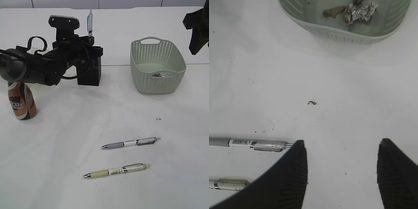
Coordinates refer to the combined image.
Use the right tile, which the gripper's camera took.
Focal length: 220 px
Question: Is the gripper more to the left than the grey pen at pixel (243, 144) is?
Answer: no

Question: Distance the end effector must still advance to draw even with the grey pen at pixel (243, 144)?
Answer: 177 millimeters

